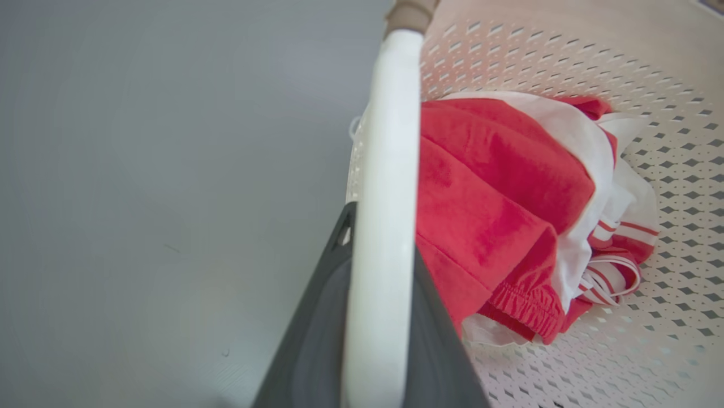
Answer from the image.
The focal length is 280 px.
closest to lens, the surface at (x=633, y=158) or the surface at (x=290, y=111): the surface at (x=633, y=158)
more distant of the surface at (x=289, y=76) / the surface at (x=589, y=103): the surface at (x=289, y=76)
the surface at (x=542, y=198) observed depth: 157 mm
the surface at (x=637, y=204)-the surface at (x=438, y=230) closer to camera: the surface at (x=438, y=230)
